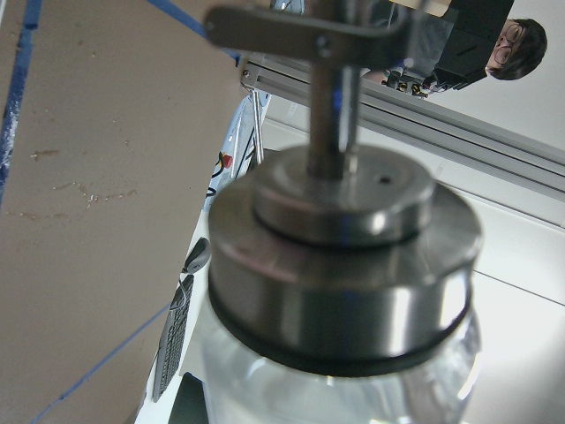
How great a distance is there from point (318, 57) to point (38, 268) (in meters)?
0.27

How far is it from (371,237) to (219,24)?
109 mm

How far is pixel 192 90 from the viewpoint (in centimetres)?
44.8

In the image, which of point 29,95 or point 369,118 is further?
point 369,118

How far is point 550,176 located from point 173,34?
1.579ft

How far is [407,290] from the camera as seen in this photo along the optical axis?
0.593 feet

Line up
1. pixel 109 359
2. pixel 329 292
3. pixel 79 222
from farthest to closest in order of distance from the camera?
pixel 109 359
pixel 79 222
pixel 329 292

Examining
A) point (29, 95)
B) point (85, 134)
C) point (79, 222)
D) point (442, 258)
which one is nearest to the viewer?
point (442, 258)

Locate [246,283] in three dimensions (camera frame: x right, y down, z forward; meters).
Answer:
(-0.017, 0.033, 0.186)

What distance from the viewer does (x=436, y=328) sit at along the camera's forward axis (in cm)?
21.0

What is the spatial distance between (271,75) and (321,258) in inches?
17.19

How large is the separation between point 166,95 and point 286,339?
0.962 ft

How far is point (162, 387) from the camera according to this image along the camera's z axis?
123.1 cm

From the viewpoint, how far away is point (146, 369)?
70.6 cm

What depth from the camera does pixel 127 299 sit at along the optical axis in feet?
1.63

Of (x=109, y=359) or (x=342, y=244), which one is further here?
(x=109, y=359)

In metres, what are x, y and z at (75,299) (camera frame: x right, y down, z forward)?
(-0.192, 0.082, 0.376)

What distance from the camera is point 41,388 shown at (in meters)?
0.38

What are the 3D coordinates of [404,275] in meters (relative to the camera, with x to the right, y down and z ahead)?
(0.055, 0.029, 0.184)

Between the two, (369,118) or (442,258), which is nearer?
(442,258)

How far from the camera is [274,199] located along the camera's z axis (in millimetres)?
192

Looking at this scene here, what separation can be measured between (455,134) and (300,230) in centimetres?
42.4

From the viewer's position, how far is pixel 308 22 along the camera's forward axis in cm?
14.4
